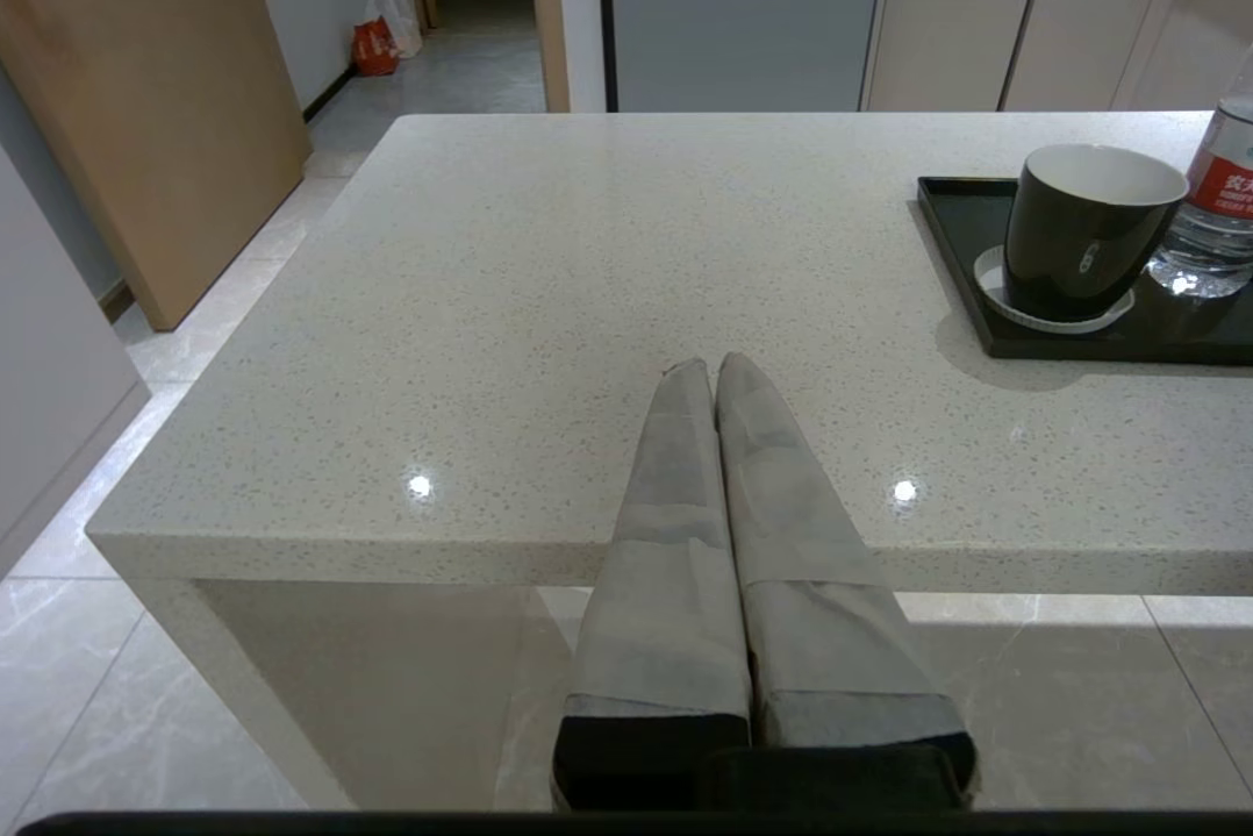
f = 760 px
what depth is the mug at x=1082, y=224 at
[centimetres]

I'd say 44.0 centimetres.

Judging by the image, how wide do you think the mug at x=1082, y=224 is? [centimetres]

8.4 centimetres, roughly.

